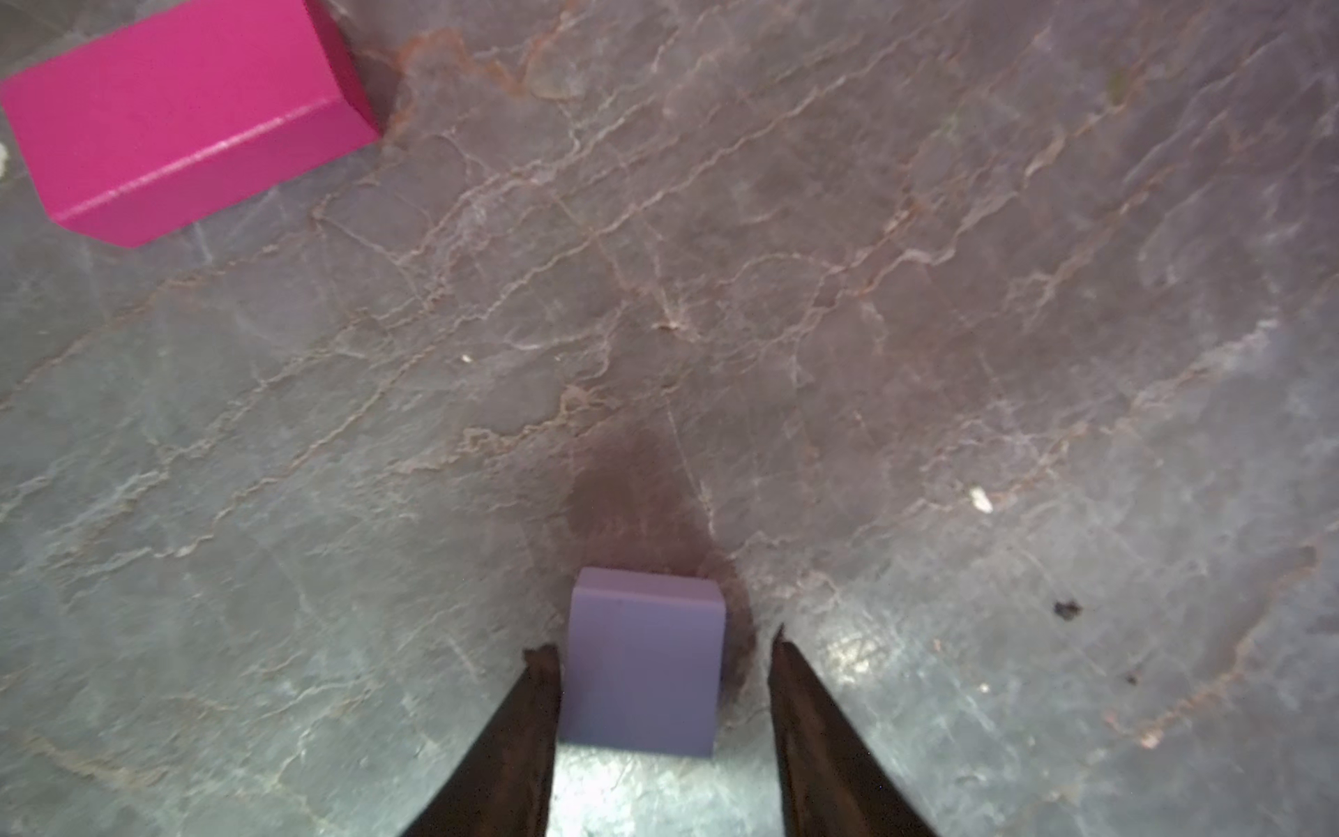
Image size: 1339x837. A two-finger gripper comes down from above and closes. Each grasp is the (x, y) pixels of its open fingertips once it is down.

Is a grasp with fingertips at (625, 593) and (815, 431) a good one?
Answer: No

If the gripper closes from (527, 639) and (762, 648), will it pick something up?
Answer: Yes

